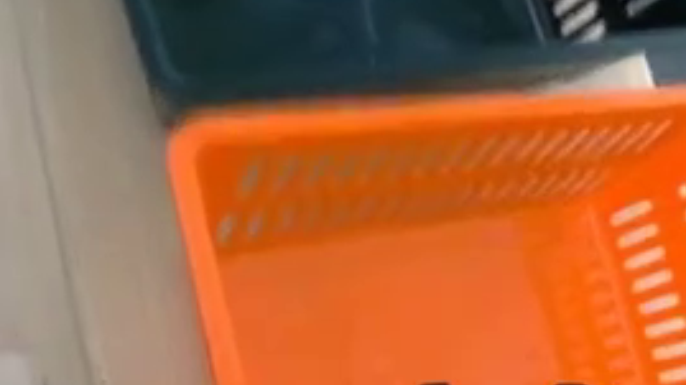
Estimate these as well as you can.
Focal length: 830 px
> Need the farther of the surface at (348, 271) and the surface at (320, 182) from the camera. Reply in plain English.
The surface at (348, 271) is more distant.
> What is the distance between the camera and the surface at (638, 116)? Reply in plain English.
207 mm or so.
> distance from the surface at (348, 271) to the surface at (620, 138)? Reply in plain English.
approx 80 mm
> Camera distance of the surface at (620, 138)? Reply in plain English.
Looks like 215 mm.
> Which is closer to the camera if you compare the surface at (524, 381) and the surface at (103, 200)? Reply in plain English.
Pretty sure it's the surface at (103, 200).
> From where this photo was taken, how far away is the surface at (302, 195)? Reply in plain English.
Looks like 192 mm.
